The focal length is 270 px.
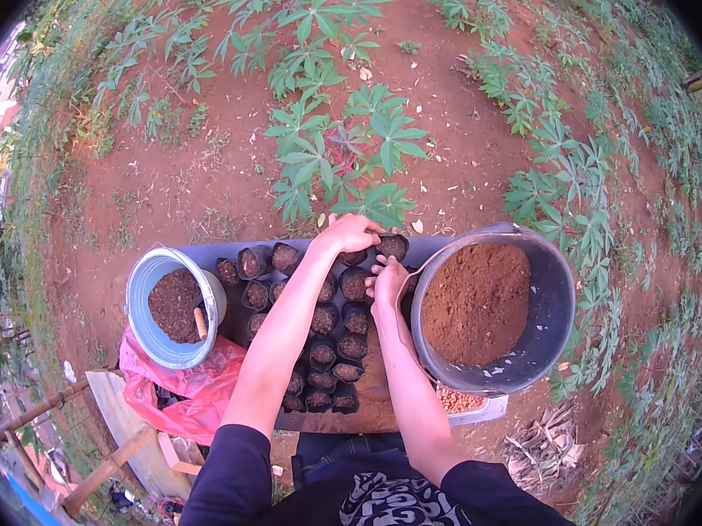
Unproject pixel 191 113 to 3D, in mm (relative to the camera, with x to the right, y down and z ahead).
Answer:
(-987, -945, 1270)

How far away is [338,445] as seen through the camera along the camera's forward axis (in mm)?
517

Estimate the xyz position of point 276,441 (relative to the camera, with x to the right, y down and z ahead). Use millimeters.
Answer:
(-456, 1088, 1338)

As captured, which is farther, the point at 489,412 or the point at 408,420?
the point at 489,412

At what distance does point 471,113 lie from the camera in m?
1.259

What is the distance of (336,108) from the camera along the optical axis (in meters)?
1.310

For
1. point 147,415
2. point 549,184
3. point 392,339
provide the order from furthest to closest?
point 549,184
point 147,415
point 392,339

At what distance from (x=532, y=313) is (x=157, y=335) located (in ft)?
2.771

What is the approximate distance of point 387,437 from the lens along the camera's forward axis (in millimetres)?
551

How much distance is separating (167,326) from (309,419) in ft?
1.390

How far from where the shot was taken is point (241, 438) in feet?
0.688

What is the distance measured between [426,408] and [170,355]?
527 mm

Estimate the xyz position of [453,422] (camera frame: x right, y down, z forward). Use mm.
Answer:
(274, 422, 585)

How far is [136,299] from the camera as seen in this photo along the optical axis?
1.555 feet

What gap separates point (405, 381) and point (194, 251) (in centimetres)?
55.6

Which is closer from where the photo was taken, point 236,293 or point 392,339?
point 392,339

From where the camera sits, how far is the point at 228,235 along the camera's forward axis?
4.384 ft

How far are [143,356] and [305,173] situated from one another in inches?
26.54

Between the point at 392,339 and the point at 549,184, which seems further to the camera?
the point at 549,184

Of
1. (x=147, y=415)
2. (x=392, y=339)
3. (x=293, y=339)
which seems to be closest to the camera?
(x=293, y=339)

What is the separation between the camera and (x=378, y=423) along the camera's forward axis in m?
0.594

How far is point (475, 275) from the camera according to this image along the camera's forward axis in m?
0.497

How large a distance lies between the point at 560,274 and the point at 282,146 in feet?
2.897
